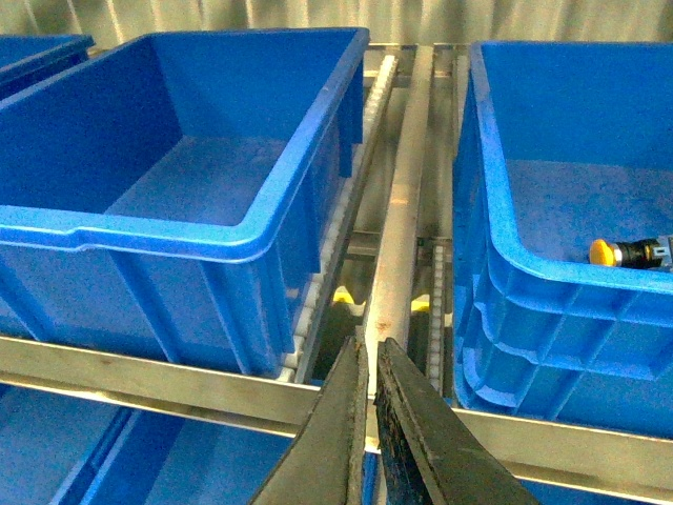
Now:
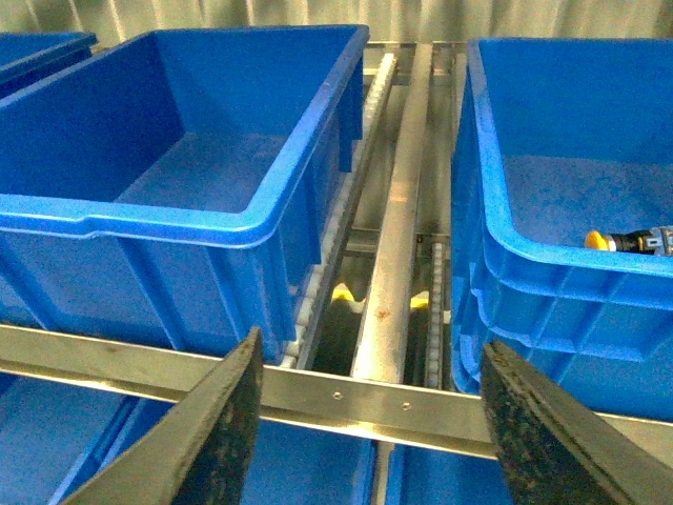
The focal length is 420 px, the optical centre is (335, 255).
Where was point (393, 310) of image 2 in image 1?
[394, 321]
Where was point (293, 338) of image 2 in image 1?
[292, 349]
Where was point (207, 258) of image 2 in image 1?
[202, 272]
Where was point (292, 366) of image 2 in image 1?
[291, 379]
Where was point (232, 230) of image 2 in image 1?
[228, 244]
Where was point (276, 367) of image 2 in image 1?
[273, 381]
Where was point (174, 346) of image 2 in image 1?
[168, 358]
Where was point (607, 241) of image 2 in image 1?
[612, 249]
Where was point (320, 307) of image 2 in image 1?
[319, 316]
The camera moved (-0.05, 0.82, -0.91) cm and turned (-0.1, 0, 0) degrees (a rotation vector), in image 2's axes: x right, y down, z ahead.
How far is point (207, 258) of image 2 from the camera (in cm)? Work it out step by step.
Same point in image 1: (202, 272)
Lens distortion: small
With the camera's turn undone = (202, 272) rotated by (0.1, 0, 0) degrees = (202, 271)
Shift in y = 271 − 258 = 13 px
Pixels from centre = 271 − 255 = 16 px
Depth = (focal length × move down − pixels from centre × move ahead) ÷ shift = (420 × 0.82 − 16 × (-0.91)) ÷ 13 = (344.4 − (-14.56)) ÷ 13 = 358.96 ÷ 13 = 27.6 cm
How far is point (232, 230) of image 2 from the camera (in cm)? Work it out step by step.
Same point in image 1: (228, 244)
Lens distortion: small
With the camera's turn undone = (228, 244) rotated by (0.1, 0, 0) degrees = (228, 243)
Shift in y = 243 − 230 = 13 px
Pixels from centre = 243 − 255 = -12 px
Depth = (focal length × move down − pixels from centre × move ahead) ÷ shift = (420 × 0.82 − (-12) × (-0.91)) ÷ 13 = (344.4 − 10.92) ÷ 13 = 333.48 ÷ 13 = 25.7 cm
